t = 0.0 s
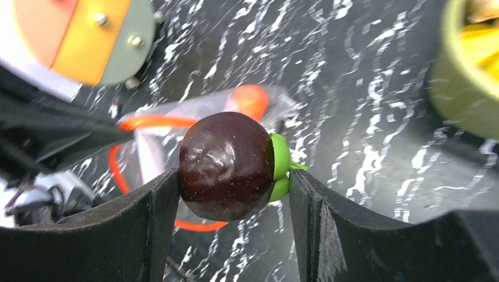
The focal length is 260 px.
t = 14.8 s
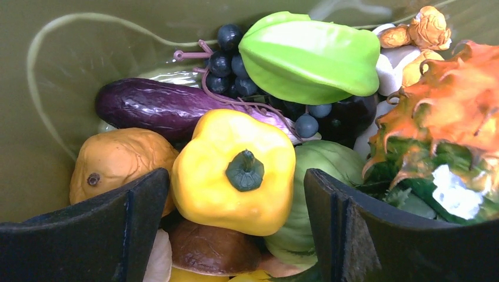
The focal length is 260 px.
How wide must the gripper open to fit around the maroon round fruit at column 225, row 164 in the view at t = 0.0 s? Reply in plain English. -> From the image, the width of the maroon round fruit at column 225, row 164 in the view at t = 0.0 s is estimated at 0.05 m.
